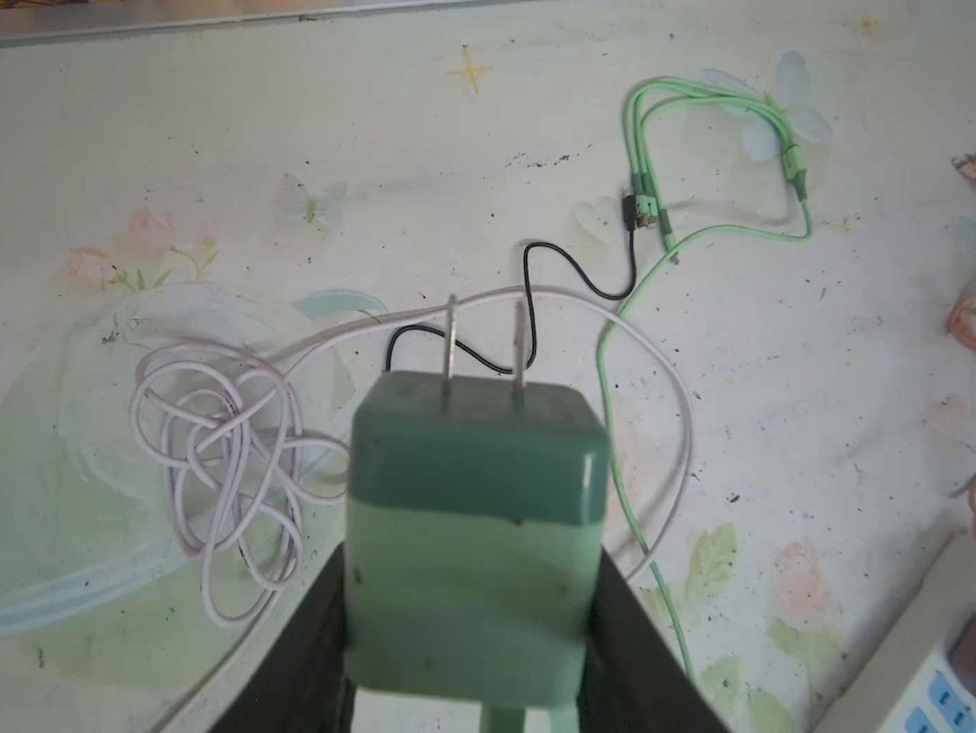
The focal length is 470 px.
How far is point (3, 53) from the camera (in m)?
0.288
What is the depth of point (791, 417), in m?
0.326
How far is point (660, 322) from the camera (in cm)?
32.5
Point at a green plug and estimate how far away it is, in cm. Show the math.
Position in the image: (473, 477)
Edge pixels: (345, 531), (600, 553)
Size in the image = √((600 - 345)² + (553 - 531)²) = 256 px
Real size ≈ 4.0 cm
Distance = focal length · real size / size in the image = 470 · 4.0 / 256 = 7.3 cm
